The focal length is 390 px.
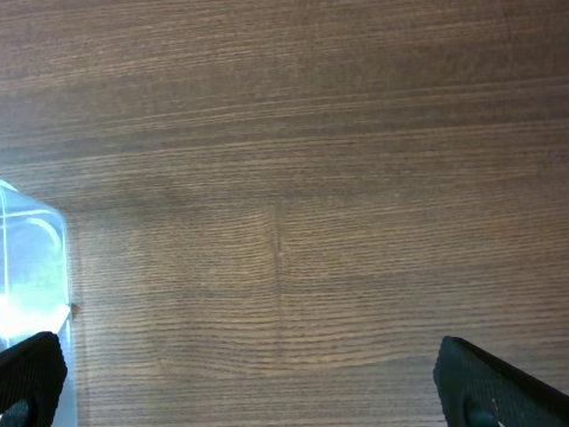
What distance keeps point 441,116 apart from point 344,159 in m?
0.069

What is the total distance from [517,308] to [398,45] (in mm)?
182

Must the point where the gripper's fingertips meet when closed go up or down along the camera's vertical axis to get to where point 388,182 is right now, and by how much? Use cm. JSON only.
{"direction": "up", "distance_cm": 5.4}

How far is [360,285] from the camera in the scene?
0.780 ft

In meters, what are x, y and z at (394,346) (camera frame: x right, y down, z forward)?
(0.064, 0.078, 0.232)

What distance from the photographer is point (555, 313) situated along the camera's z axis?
237mm

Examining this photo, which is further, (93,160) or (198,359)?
(93,160)

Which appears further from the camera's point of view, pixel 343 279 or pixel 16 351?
pixel 343 279

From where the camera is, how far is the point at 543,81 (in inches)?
10.38

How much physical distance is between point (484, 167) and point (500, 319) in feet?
0.302

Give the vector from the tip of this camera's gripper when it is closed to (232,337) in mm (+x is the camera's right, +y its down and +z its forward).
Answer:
(-22, 40, 136)

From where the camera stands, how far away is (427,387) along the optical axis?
22.8cm

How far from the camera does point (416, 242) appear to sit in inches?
9.56

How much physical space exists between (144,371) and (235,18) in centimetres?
24.4

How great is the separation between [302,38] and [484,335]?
0.220 m

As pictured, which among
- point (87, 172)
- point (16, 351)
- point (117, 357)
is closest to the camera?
point (16, 351)

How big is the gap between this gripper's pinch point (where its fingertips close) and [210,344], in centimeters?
14.7

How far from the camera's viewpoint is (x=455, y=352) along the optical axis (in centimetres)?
9.1

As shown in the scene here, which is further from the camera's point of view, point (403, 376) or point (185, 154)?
point (185, 154)

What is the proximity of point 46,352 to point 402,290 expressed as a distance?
0.654ft

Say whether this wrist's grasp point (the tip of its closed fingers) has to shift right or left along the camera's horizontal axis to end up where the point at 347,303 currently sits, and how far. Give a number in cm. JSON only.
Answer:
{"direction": "right", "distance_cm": 4.7}

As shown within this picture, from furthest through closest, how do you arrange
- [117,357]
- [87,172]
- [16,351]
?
[87,172], [117,357], [16,351]

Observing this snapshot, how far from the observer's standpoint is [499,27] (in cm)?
27.0

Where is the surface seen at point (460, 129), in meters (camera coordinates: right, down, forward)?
(0.112, -0.054, 0.257)

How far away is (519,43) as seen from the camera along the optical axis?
0.881 feet

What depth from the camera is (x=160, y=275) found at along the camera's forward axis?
0.776ft

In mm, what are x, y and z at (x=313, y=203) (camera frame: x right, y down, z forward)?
(18, -6, 247)
